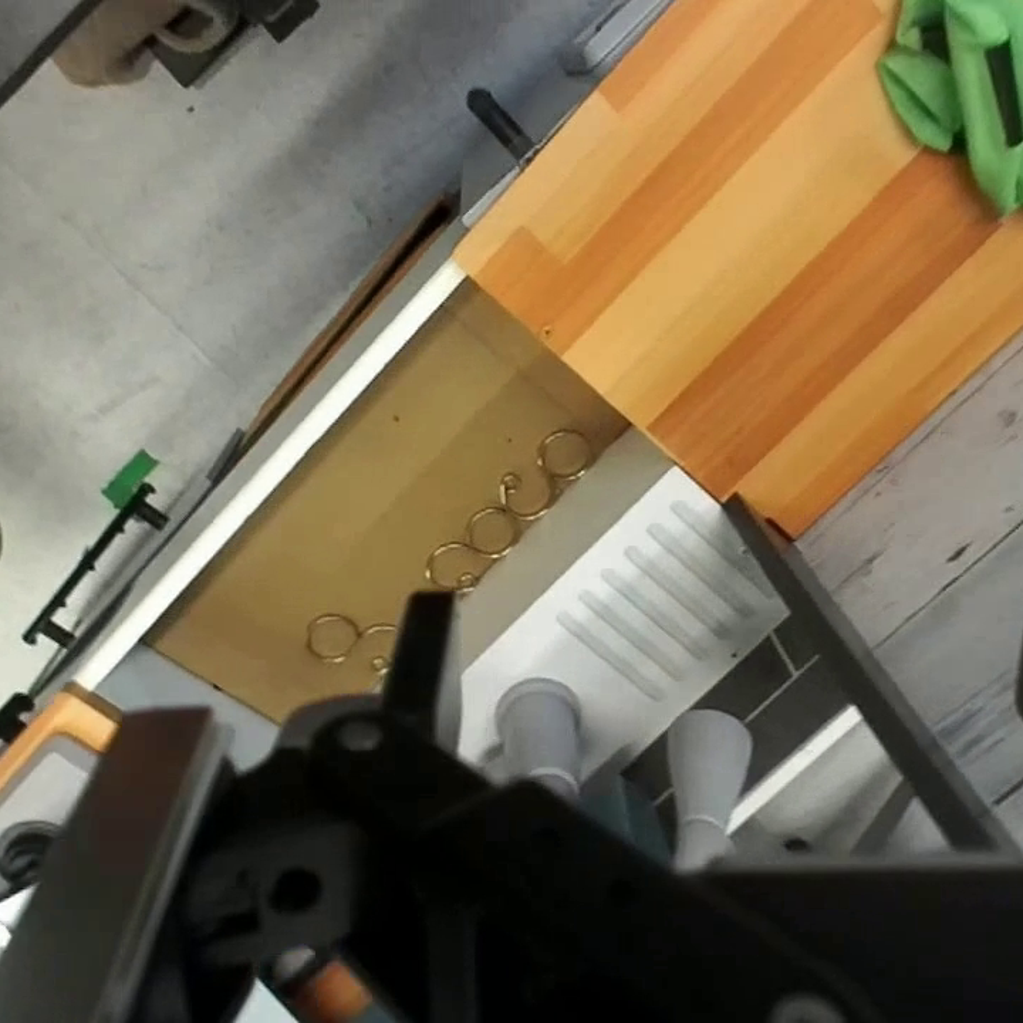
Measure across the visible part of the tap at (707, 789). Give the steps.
Real size ≈ 3.7 cm
Edges: (672, 789), (742, 789)
Apparent size = 742 - 672 = 70 px
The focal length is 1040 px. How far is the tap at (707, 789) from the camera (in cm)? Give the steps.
Depth = focal length · real size / apparent size = 1040 · 3.7 / 70 = 55.0 cm
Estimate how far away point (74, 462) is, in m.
1.016
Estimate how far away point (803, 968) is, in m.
0.074
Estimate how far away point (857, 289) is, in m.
0.508
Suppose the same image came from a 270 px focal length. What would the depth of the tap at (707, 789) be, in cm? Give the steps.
Depth = focal length · real size / apparent size = 270 · 3.7 / 70 = 14.3 cm
